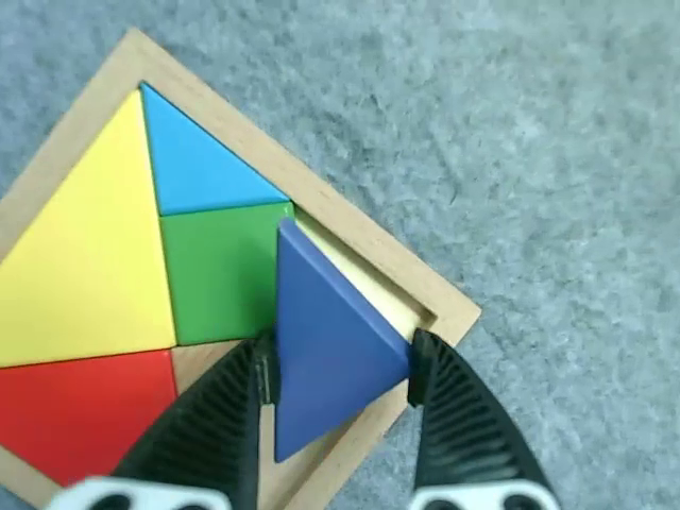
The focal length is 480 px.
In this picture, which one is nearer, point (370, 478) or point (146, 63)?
point (146, 63)

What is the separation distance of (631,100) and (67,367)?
6.99 inches

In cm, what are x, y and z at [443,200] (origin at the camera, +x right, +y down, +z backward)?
(2.7, -1.6, -14.1)

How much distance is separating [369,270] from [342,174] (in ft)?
0.094

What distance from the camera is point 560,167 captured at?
5.59 inches

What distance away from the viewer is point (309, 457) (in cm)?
14.2

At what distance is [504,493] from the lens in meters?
0.075

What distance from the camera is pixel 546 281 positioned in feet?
0.476

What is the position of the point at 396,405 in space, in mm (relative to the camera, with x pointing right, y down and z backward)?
(13, 44, -141)

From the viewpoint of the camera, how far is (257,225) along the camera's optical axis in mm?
132

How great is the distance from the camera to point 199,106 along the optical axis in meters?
0.128

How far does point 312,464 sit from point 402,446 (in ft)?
0.090

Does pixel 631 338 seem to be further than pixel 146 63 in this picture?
Yes

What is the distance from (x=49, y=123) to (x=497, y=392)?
0.151 m

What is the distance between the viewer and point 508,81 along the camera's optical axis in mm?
139

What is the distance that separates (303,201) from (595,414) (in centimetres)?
11.2

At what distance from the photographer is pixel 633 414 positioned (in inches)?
5.93

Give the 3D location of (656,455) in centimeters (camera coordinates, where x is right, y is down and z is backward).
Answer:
(9.6, 6.3, -15.2)

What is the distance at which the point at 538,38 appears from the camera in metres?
0.138

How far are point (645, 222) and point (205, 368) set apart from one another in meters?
0.136
